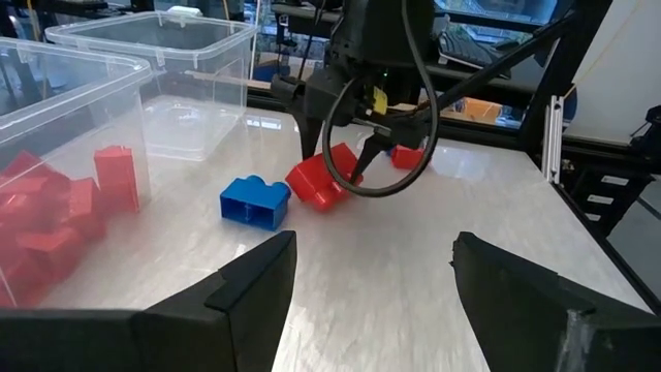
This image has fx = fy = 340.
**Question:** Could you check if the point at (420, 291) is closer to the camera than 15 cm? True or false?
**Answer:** false

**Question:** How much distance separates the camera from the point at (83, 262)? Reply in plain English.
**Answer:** The camera is 29.0 cm from the point at (83, 262).

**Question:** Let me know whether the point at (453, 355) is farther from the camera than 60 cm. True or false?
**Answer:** false

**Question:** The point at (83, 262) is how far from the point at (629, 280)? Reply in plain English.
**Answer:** Straight line: 53.6 cm.

